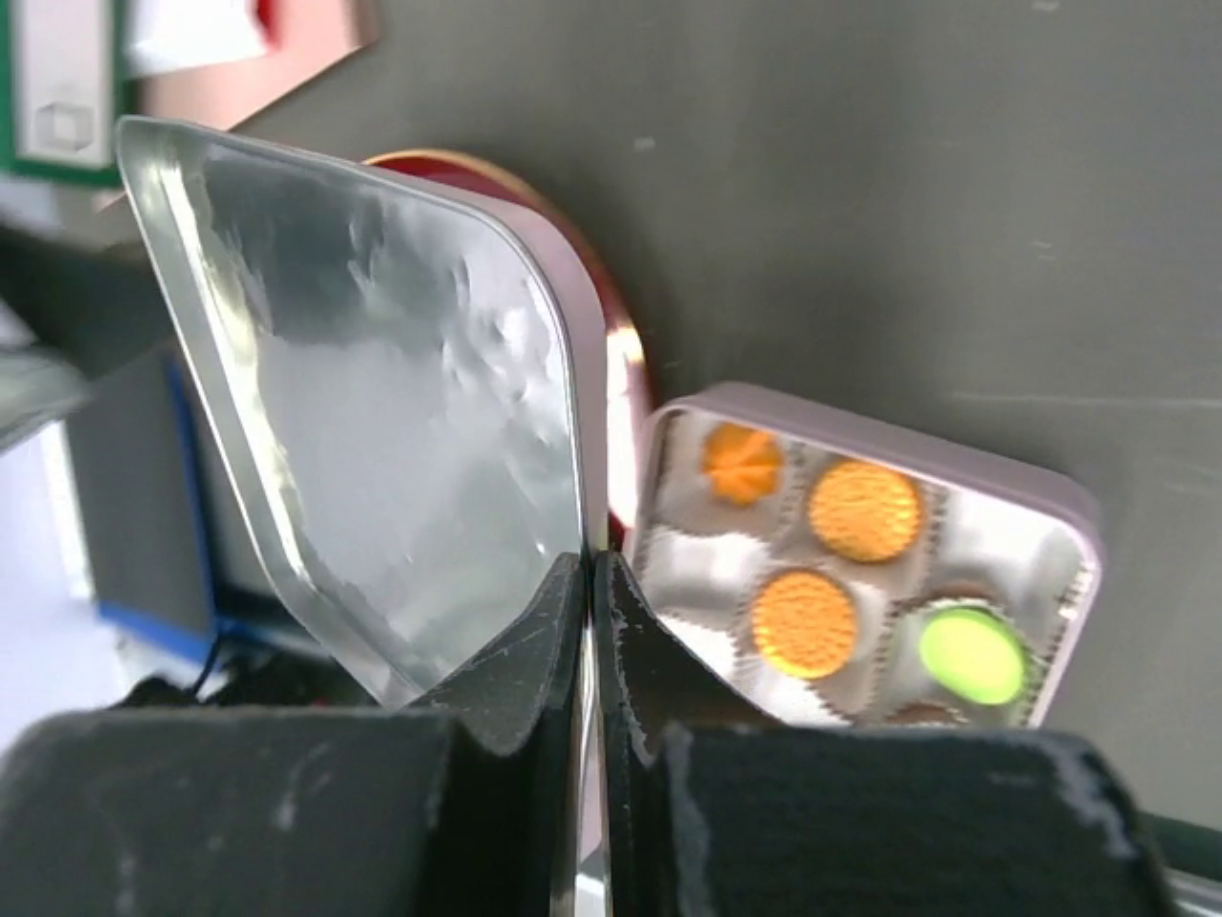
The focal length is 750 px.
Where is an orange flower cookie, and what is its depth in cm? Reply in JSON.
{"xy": [804, 619], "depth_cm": 34.5}
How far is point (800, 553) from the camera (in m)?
0.34
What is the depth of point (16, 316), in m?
0.28
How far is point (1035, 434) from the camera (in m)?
0.30
